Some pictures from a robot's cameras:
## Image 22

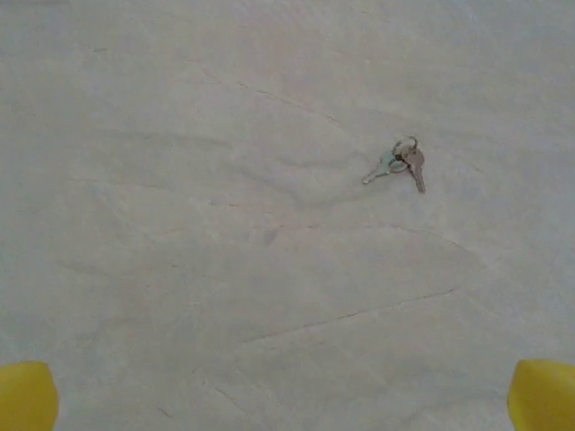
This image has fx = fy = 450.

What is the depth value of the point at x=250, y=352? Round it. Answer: Around 19 cm.
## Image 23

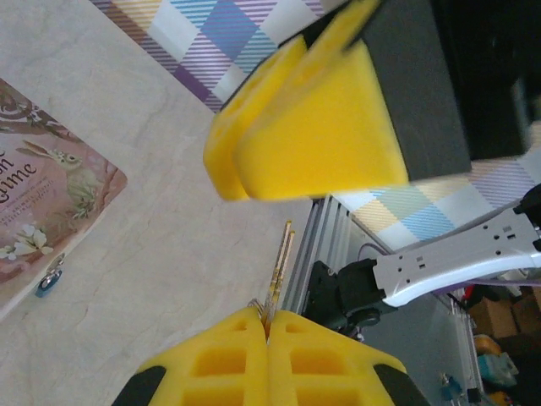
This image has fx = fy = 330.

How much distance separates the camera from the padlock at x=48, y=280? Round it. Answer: Looks like 30 cm.
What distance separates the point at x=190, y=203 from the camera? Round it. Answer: The depth is 53 cm.
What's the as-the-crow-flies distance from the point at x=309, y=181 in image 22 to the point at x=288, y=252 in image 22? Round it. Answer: ~4 cm
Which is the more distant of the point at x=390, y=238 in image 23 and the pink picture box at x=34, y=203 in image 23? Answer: The point at x=390, y=238 in image 23 is the farther one.
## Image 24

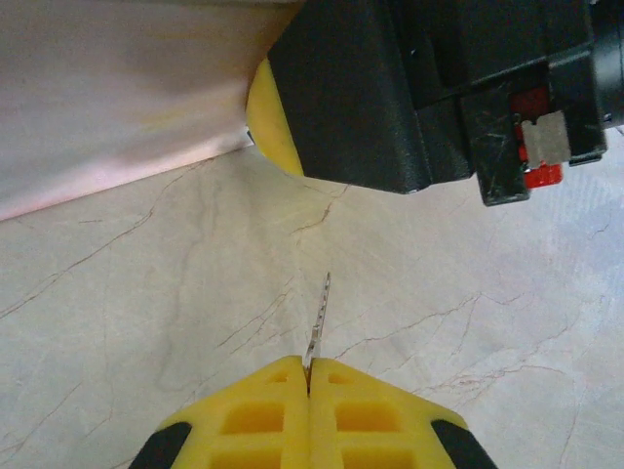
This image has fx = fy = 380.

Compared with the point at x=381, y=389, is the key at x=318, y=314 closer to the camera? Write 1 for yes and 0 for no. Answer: 0
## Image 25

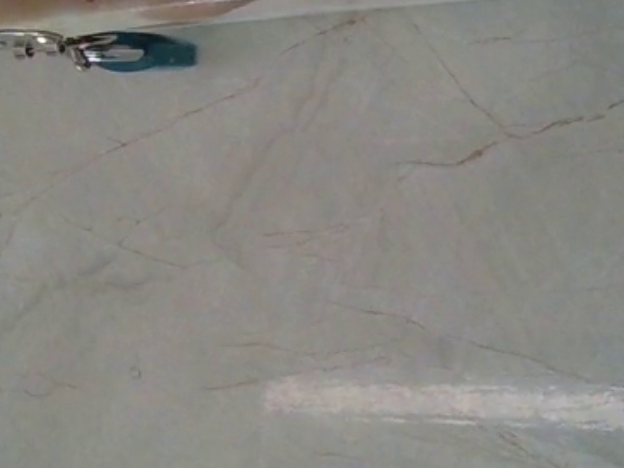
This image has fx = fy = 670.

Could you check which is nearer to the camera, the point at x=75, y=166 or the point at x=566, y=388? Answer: Pretty sure it's the point at x=566, y=388.
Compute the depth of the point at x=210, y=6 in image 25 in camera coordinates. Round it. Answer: The point at x=210, y=6 in image 25 sits about 13 cm away.
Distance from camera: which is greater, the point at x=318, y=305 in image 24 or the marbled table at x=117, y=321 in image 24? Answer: The point at x=318, y=305 in image 24.
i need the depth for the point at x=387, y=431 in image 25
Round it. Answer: Approximately 23 cm.
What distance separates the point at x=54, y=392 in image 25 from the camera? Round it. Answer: Roughly 29 cm from the viewpoint.
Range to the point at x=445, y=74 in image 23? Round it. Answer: 9 cm.
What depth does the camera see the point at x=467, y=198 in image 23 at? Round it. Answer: It's roughly 72 cm from the lens.
